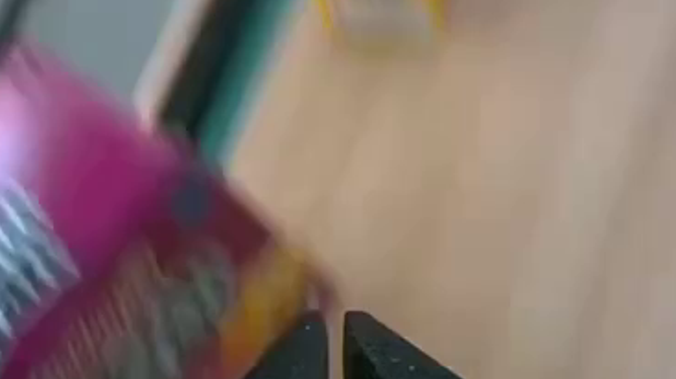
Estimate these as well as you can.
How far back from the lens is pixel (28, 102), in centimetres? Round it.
It's 9cm away.
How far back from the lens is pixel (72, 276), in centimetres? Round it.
It's 8cm away.
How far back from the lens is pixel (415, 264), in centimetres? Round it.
It's 19cm away.
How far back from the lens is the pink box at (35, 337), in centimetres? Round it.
It's 8cm away.
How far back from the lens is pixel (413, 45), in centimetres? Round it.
It's 22cm away.
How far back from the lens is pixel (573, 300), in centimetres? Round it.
It's 18cm away.
